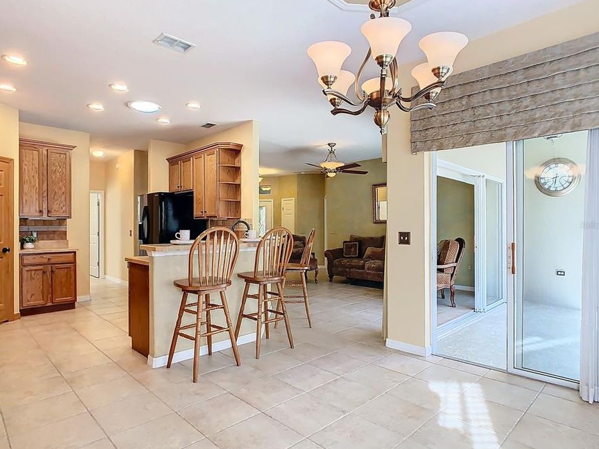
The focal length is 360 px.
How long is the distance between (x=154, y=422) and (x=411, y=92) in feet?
10.9

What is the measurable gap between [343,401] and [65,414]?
69.8 inches

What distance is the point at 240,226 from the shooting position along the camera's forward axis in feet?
17.5

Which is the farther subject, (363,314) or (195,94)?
(363,314)

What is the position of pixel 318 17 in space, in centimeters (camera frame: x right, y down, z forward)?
(14, -149, 260)

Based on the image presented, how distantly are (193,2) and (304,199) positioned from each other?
7.98 metres

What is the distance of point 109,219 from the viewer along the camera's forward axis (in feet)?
26.3

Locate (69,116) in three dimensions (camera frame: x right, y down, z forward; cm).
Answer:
(-314, -147, 491)

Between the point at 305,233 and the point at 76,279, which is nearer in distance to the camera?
the point at 76,279

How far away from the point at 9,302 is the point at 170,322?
2.88 meters

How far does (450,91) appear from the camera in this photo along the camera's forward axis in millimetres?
3056

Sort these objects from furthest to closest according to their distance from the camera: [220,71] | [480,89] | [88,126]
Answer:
[88,126] → [220,71] → [480,89]

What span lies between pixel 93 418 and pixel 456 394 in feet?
7.82

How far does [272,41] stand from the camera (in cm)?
293

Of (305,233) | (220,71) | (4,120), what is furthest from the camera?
(305,233)

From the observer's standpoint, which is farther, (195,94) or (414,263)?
(195,94)

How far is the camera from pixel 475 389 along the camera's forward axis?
2.62m

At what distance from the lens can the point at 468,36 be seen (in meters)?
2.94

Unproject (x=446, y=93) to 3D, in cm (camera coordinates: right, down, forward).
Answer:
(125, -111, 308)

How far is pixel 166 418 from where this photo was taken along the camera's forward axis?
2195mm

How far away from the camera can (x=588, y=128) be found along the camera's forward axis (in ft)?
7.83

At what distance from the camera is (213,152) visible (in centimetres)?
543

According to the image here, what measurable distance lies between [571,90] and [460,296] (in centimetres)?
348
